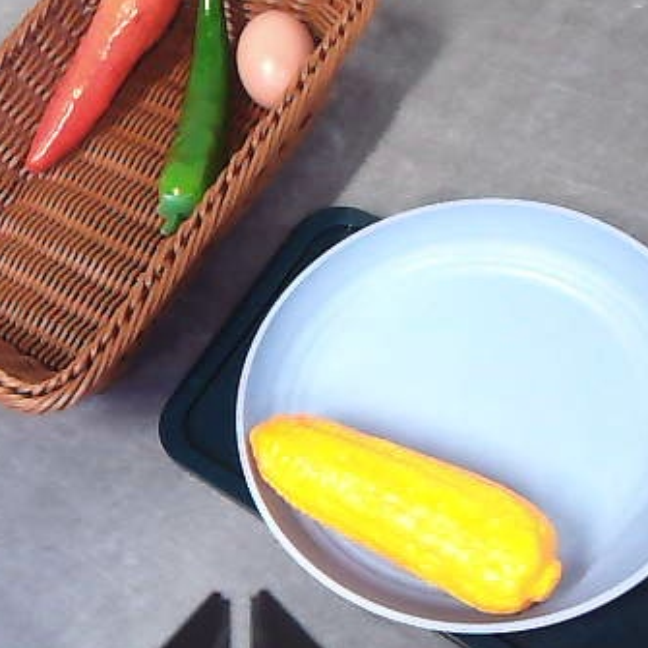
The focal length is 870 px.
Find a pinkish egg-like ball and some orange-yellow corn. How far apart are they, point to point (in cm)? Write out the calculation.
Pinkish egg-like ball: at (273, 55), depth ~ 46.2 cm
Orange-yellow corn: at (405, 511), depth ~ 33.5 cm
Gap in the image plane ~ 23.1 cm
Depth gap = 46.2 - 33.5 = 12.7 cm
Total distance = sqrt(gap in the image plane**2 + depth gap**2) = sqrt(23.1**2 + 12.7**2) = 26.4 cm
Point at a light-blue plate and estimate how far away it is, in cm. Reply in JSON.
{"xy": [511, 316], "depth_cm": 40.3}
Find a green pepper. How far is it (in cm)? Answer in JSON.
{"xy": [198, 109], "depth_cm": 47.2}
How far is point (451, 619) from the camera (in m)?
0.334
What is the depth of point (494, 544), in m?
0.318
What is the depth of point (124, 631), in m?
0.397
